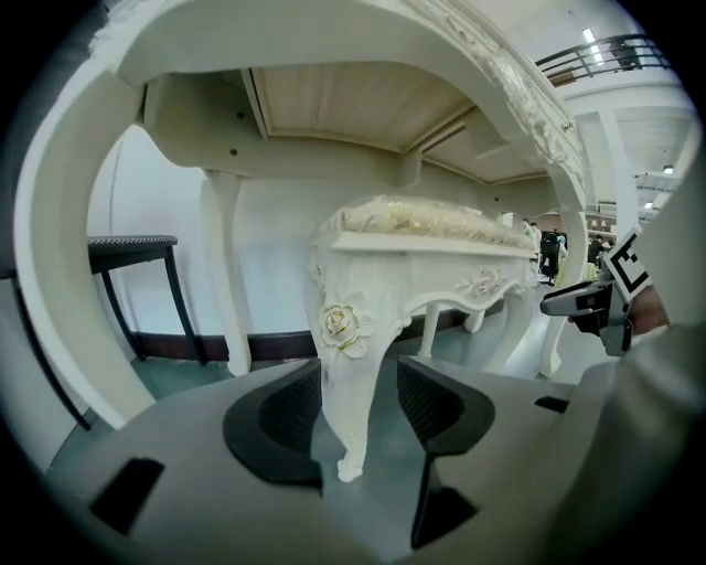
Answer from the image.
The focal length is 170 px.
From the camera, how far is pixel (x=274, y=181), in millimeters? 337 mm
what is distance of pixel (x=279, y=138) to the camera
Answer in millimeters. 289 mm
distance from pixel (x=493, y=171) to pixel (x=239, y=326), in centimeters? 82.9 cm
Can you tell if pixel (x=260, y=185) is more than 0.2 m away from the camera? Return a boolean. true
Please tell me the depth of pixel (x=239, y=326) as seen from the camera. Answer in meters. 0.372 m
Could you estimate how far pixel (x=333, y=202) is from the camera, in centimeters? 40.5 cm
